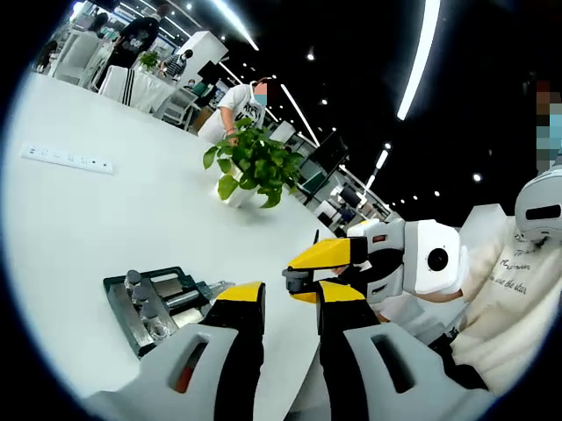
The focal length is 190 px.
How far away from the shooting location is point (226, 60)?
3189mm

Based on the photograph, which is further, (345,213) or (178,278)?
(345,213)

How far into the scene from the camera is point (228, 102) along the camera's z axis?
3.804 ft

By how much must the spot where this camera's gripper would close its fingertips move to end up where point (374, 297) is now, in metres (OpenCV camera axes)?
(0.075, 0.024, 0.024)

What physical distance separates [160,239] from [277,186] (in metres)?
0.367

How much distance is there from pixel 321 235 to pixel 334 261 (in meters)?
1.122

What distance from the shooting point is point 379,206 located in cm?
488.3

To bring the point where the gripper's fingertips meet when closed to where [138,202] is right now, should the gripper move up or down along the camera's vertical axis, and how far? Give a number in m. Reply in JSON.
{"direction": "up", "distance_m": 0.067}

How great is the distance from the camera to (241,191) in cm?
59.0

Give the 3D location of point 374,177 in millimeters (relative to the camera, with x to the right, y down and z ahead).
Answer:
(2427, -807, 4763)

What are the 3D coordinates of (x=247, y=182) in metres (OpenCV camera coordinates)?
(-0.127, -0.073, 0.565)

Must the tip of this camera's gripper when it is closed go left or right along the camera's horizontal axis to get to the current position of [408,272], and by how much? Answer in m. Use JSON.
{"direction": "right", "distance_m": 0.120}

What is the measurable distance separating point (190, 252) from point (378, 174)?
16.584ft

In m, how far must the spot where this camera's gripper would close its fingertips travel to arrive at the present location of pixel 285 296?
0.360

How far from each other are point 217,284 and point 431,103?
3.025 metres

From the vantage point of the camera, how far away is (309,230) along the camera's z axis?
3.726 ft

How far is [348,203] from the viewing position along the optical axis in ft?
12.651

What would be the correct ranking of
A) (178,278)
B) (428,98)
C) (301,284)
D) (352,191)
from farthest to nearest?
(352,191) → (428,98) → (178,278) → (301,284)

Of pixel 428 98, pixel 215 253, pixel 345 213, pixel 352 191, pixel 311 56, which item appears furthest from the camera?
pixel 345 213

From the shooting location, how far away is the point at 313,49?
224.8 centimetres

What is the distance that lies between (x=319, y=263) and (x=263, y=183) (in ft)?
1.539

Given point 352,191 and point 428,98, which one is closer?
point 428,98

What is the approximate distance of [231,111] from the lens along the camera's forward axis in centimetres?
119.6

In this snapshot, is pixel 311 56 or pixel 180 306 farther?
pixel 311 56

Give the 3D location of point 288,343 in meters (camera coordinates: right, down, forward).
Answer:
(0.001, 0.274, 0.295)

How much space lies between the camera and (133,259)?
7.99 inches

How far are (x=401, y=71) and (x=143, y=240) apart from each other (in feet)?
9.796
